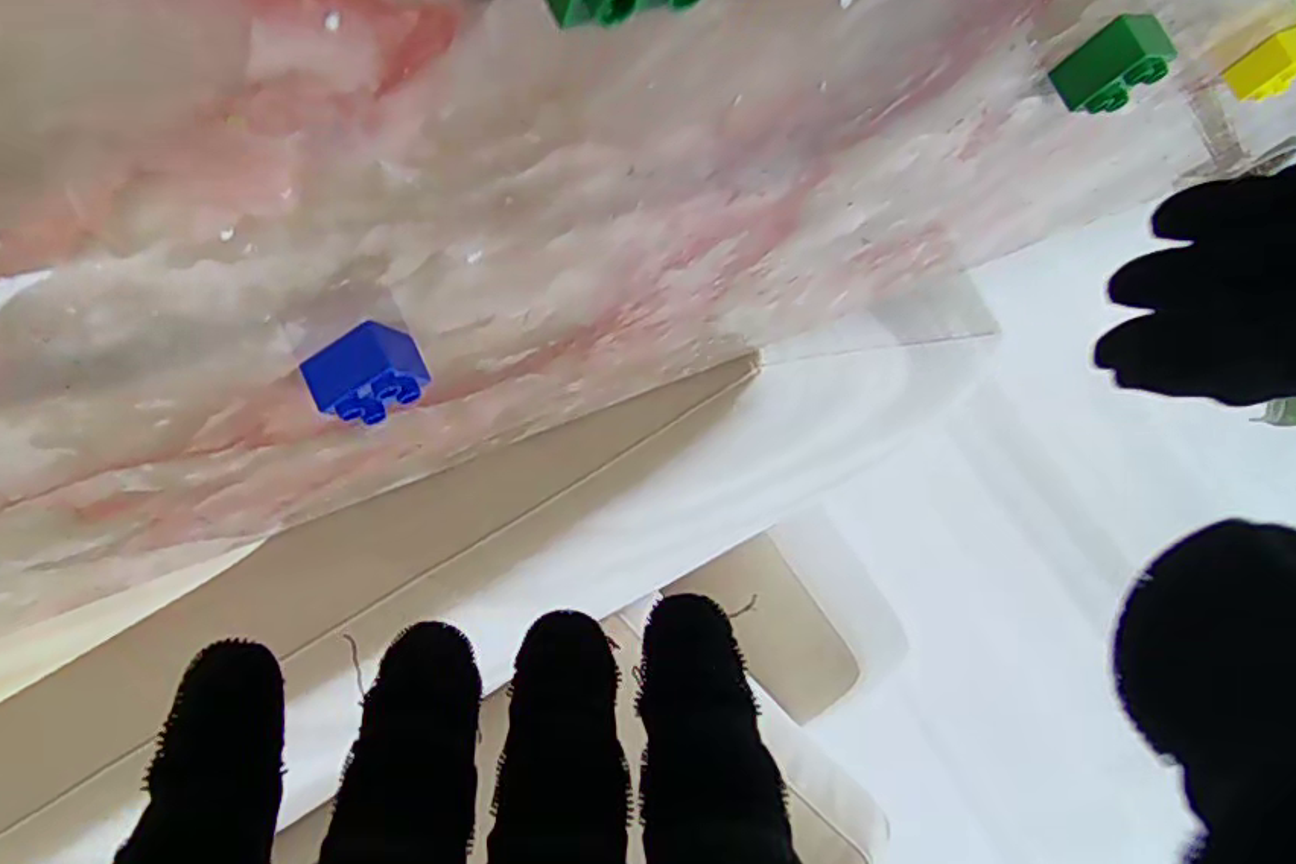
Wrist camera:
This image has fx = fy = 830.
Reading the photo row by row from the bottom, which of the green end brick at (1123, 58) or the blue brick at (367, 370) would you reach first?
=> the blue brick
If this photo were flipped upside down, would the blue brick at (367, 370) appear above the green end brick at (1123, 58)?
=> yes
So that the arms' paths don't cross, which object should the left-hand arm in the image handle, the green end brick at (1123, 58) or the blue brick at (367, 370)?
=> the blue brick
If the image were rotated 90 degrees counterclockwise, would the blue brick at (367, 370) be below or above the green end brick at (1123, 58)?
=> below
